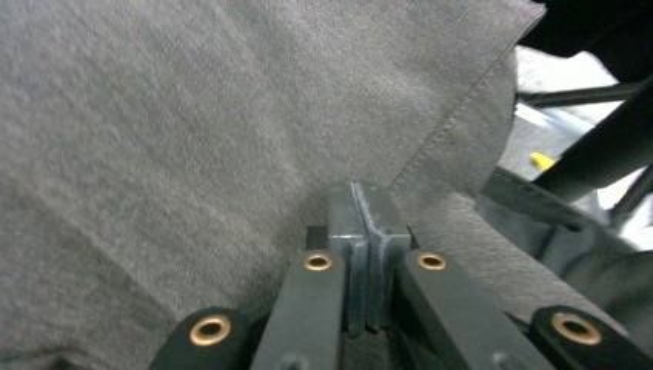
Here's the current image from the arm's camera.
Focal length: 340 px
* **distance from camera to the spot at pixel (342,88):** 161 mm
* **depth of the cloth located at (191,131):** 136 mm
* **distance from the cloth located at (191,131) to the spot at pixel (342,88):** 72 mm
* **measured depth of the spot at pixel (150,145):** 132 mm
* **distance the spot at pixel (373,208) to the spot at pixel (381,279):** 19 mm
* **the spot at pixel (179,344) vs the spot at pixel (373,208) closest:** The spot at pixel (179,344)
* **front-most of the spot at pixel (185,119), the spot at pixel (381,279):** The spot at pixel (381,279)
